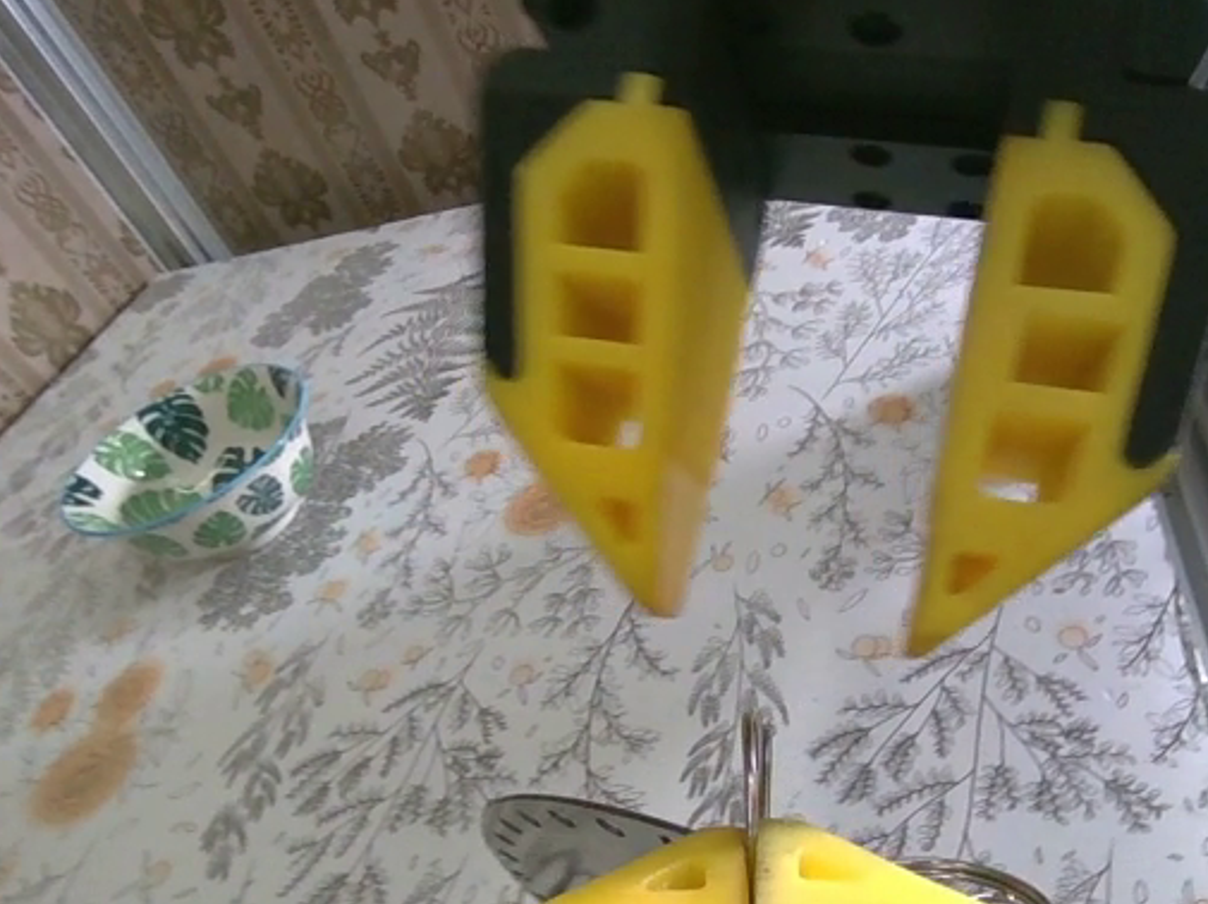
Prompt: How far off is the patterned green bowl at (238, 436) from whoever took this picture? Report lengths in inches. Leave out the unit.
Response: 19.5

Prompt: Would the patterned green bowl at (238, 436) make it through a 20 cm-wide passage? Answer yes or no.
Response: Yes

